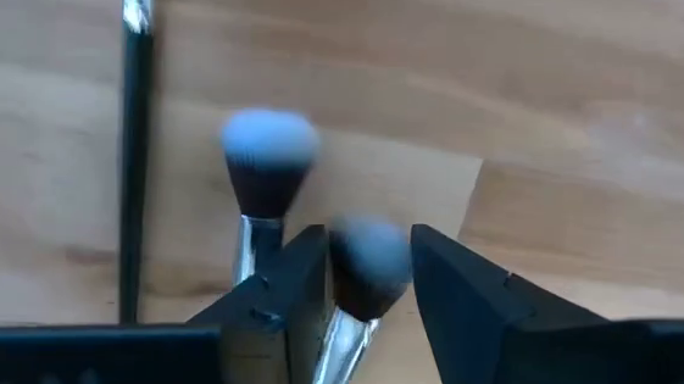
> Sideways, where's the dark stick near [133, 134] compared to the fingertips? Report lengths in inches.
left 2.4 inches
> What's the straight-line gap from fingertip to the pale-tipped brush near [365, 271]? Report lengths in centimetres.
0.9 centimetres
